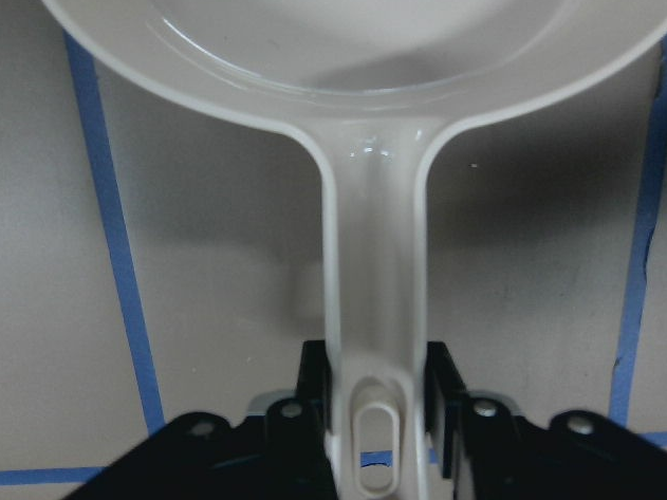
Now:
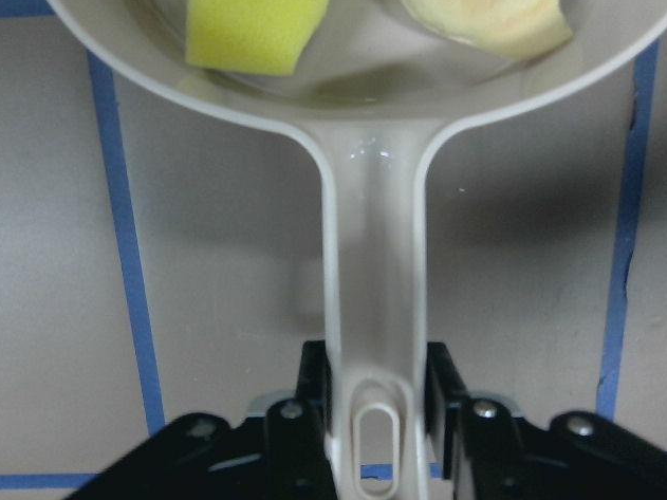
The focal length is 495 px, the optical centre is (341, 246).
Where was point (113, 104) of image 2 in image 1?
[92, 77]
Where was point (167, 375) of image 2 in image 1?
[164, 367]
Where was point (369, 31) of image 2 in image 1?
out of view
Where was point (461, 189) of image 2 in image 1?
[473, 164]
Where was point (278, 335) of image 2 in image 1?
[280, 323]
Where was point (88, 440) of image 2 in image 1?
[83, 434]
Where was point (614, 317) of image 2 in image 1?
[633, 296]
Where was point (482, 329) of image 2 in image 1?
[495, 311]
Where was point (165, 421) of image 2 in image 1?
[163, 415]
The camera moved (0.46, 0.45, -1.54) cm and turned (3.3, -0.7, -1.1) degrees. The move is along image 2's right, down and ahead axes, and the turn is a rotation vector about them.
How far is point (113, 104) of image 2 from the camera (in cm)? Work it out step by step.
Match in image 1: (92, 77)
Lens distortion: small
With the camera's turn undone = (92, 77) rotated by (-3.3, 0.7, 1.1) degrees = (107, 105)
Parallax in x = 107 - 113 = -6 px, too small to triangulate
Estimated depth ≈ 21.9 cm
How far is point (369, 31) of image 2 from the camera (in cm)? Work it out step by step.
Match in image 1: out of view, so can't triangulate
Estimated depth ≈ 18.6 cm
